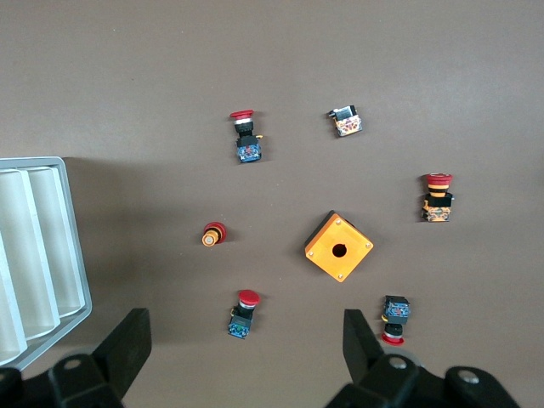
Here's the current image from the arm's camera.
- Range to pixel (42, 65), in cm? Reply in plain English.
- Pixel (42, 65) sits 52.5 cm from the camera.
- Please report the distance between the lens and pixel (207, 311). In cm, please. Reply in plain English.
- From where the picture was taken, pixel (207, 311) is about 59.2 cm away.
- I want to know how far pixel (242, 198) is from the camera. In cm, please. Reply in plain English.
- Judging by eye, pixel (242, 198) is 55.0 cm from the camera.
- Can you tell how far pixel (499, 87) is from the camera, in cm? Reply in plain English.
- From where the picture was taken, pixel (499, 87) is about 50.2 cm away.
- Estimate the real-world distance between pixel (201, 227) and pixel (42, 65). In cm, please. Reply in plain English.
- The Euclidean distance from pixel (201, 227) to pixel (42, 65) measures 36.4 cm.
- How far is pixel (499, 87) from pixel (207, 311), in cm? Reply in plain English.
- As the crow flies, pixel (499, 87) to pixel (207, 311) is 60.3 cm.
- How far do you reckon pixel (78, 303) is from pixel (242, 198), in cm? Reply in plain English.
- The 3D distance between pixel (78, 303) and pixel (242, 198) comes to 34.2 cm.
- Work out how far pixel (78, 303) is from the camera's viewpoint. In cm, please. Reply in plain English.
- From the viewpoint of this photo, pixel (78, 303) is 57.0 cm away.
